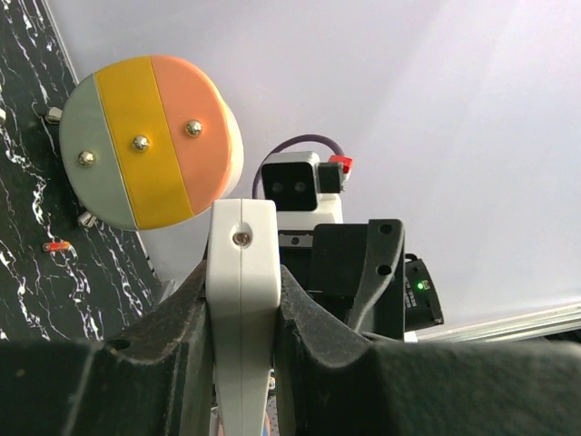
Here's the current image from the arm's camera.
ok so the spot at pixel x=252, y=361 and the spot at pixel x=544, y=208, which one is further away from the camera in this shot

the spot at pixel x=544, y=208

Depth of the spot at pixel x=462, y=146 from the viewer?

~31 inches

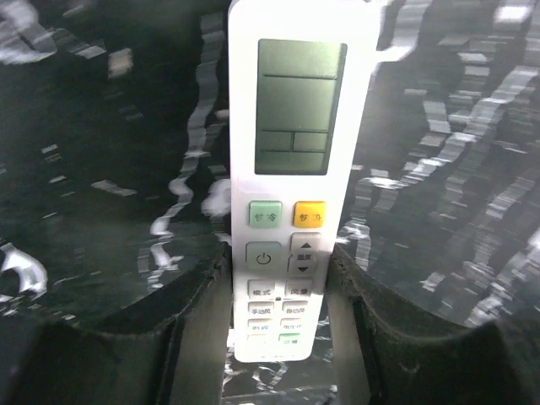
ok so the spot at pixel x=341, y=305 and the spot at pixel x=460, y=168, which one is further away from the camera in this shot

the spot at pixel x=460, y=168

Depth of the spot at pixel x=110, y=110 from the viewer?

~5 inches

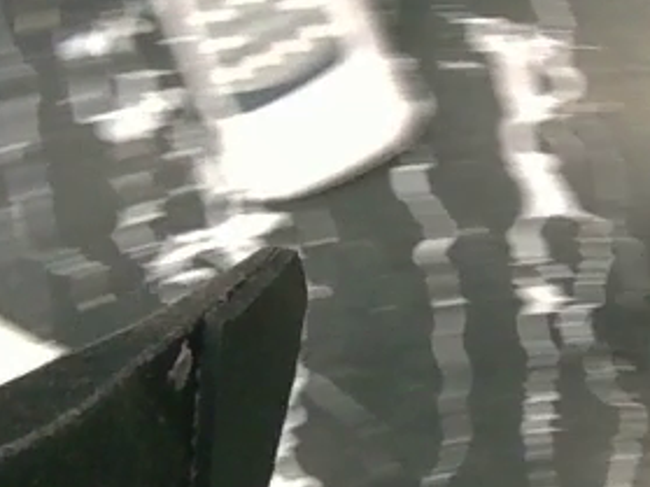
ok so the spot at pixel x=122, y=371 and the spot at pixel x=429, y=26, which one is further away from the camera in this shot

the spot at pixel x=429, y=26

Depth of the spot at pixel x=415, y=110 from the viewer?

~12 inches

